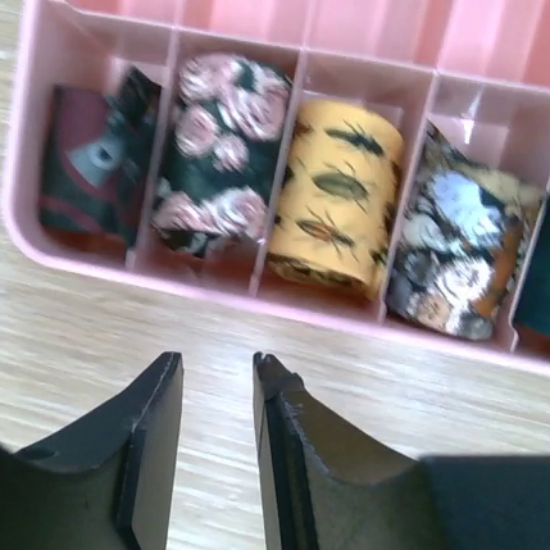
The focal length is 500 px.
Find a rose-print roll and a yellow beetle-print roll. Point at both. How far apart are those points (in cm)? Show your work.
Rose-print roll: pixel (221, 154), depth ≈ 21.4 cm
Yellow beetle-print roll: pixel (339, 198), depth ≈ 21.7 cm
Offset in the image plane ≈ 5.4 cm
Depth offset = 21.7 - 21.4 = 0.3 cm
Total distance = sqrt(offset in the image plane^2 + depth offset^2) = sqrt(5.4^2 + 0.3^2) = 5.4 cm
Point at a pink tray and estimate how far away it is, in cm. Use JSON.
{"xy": [532, 76], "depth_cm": 27.1}
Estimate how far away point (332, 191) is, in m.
0.218
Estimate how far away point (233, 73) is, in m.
0.210
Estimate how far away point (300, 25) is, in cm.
28.3
